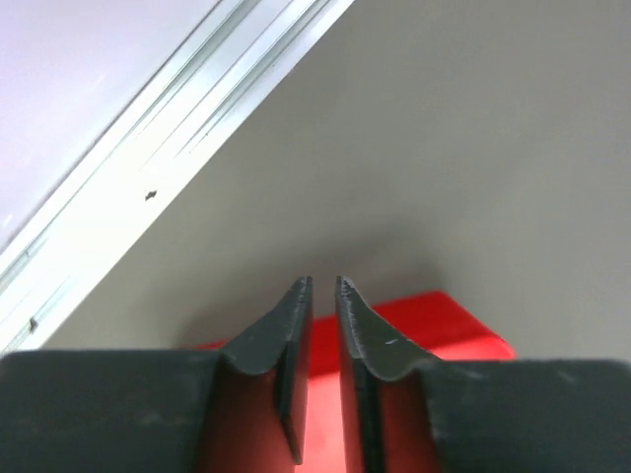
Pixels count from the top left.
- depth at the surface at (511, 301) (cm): 26
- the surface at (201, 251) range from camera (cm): 24
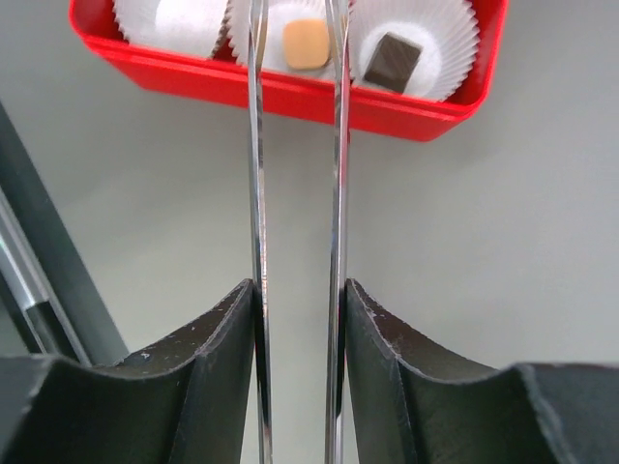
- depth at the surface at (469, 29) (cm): 20
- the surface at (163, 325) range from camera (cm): 24
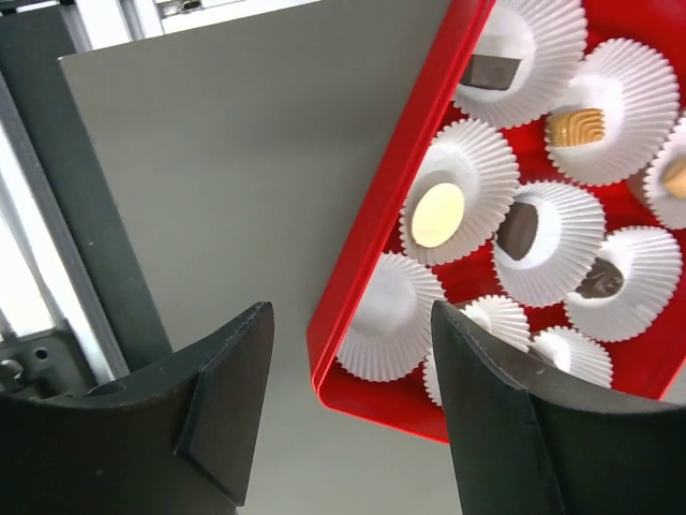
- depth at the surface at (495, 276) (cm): 25
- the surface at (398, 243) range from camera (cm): 24
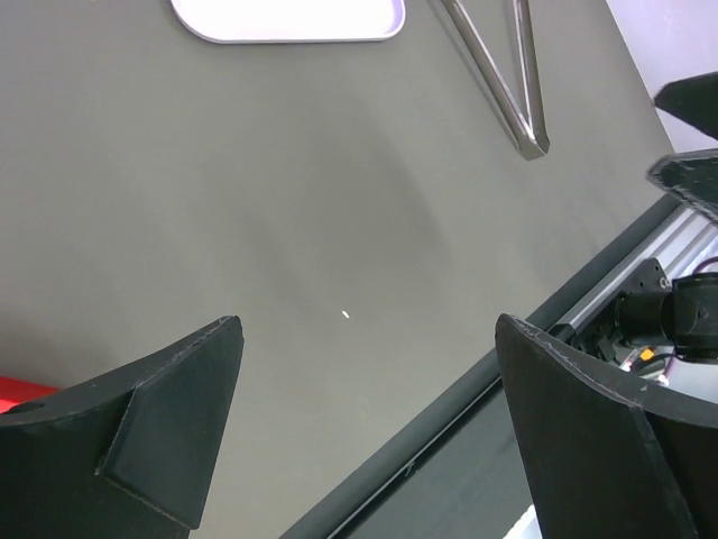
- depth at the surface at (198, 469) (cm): 11
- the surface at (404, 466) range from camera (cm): 40
